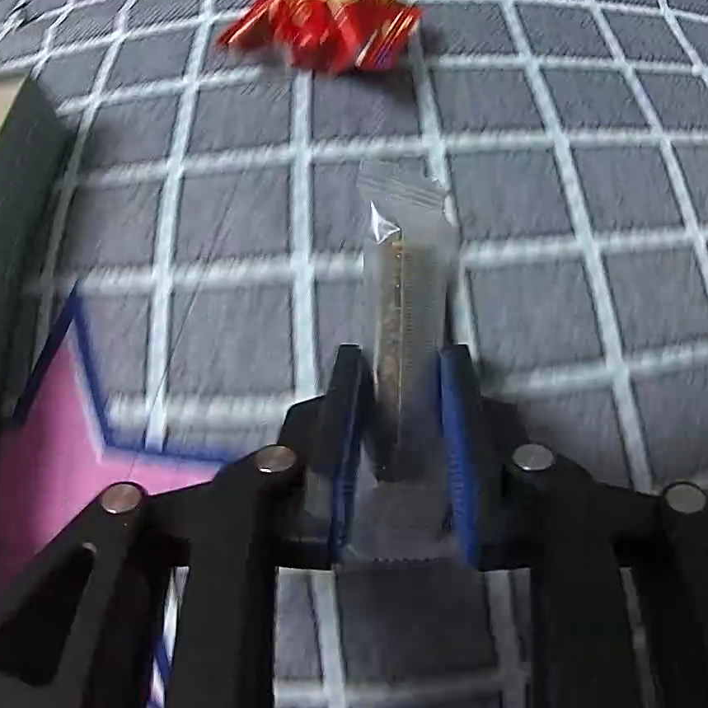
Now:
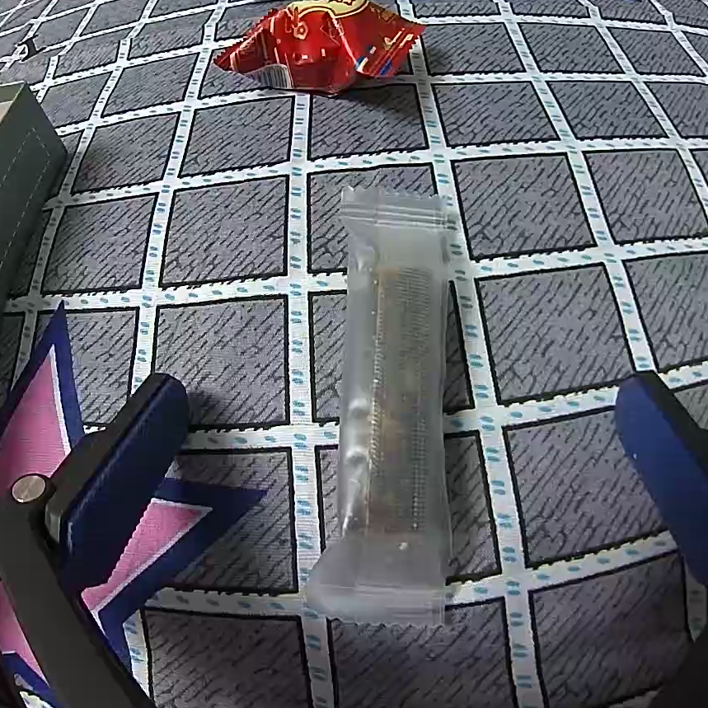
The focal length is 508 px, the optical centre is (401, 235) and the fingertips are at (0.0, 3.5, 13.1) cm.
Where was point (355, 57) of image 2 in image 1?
[355, 45]
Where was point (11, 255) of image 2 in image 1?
[23, 240]
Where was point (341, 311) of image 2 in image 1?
[345, 290]
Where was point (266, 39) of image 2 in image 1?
[266, 22]
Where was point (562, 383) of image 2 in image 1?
[538, 364]
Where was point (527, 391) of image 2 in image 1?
[508, 370]
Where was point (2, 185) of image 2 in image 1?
[14, 174]
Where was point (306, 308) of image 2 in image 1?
[310, 290]
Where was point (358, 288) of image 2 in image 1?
[374, 262]
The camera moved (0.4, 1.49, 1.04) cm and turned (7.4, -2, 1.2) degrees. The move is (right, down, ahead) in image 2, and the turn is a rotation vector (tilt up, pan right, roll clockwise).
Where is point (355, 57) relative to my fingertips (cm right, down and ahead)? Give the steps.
In image 1: (355, 45)
Lens distortion: small
With the camera's turn undone = (355, 45) rotated by (-7.4, 2, -1.2) degrees = (371, 118)
Disparity in y = 118 - 57 = 61 px
Pixels from centre = 118 - 235 = -117 px
Depth = (focal length · move down - pixels from centre · move ahead) / disparity = (508 · 1.49 - (-117) · 1.04) / 61 = (756.92 - (-121.68)) / 61 = 878.6 / 61 = 14.4 cm
Right of the camera ≈ -1.3 cm
Down from the camera ≈ -5.3 cm
From the fingertips = (right, down, depth) - fingertips = (-1.3, -5.3, 14.4) - (0.0, 3.5, 13.1) = (-1.3, -8.8, 1.3) cm
If I closed now, would that point be between the fingertips? no
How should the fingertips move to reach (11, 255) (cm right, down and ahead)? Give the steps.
In image 1: (23, 240)
Lens distortion: large, but it mostly cancels out here
With the camera's turn undone = (23, 240) rotated by (-7.4, 2, -1.2) degrees = (47, 313)
Disparity in y = 313 - 255 = 58 px
Pixels from centre = 313 - 235 = 78 px
Depth = (focal length · move down - pixels from centre · move ahead) / disparity = (508 · 1.49 - 78 · 1.04) / 58 = (756.92 - 81.12) / 58 = 675.8 / 58 = 11.7 cm
Right of the camera ≈ -11.5 cm
Down from the camera ≈ 0.6 cm
From the fingertips = (right, down, depth) - fingertips = (-11.5, 0.6, 11.7) - (0.0, 3.5, 13.1) = (-11.5, -2.9, -1.4) cm
If I closed now, would that point be between the fingertips? no
